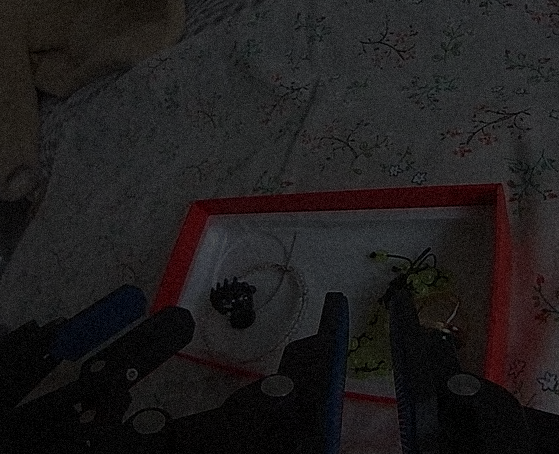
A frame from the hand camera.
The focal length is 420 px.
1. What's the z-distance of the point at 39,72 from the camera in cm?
Depth: 88.8 centimetres.
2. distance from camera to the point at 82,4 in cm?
Close to 79.7 centimetres.
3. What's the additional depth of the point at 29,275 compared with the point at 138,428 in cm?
My estimate is 41.9 centimetres.
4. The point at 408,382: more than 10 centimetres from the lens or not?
no
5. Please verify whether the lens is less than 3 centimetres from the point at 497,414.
no
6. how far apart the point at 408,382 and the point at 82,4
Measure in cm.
Somewhere around 101.8 centimetres.
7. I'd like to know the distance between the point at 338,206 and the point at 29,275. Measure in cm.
I'd say 47.3 centimetres.
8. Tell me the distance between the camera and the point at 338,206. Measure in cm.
Around 20.6 centimetres.
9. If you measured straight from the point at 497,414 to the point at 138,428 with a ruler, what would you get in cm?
6.8 centimetres or so.
